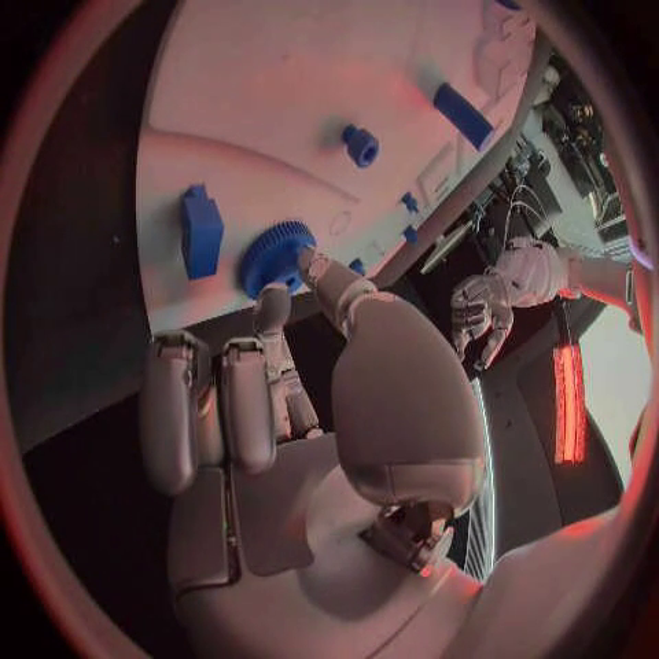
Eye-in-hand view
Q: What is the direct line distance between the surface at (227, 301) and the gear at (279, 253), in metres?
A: approximately 0.056 metres
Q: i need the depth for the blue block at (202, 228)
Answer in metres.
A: approximately 0.051 metres
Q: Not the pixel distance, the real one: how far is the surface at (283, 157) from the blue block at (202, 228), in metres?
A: approximately 0.044 metres
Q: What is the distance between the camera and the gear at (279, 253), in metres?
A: approximately 0.111 metres
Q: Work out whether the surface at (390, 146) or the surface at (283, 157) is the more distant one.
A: the surface at (390, 146)
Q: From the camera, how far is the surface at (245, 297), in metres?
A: approximately 0.144 metres
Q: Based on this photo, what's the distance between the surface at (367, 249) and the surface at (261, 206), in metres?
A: approximately 0.182 metres
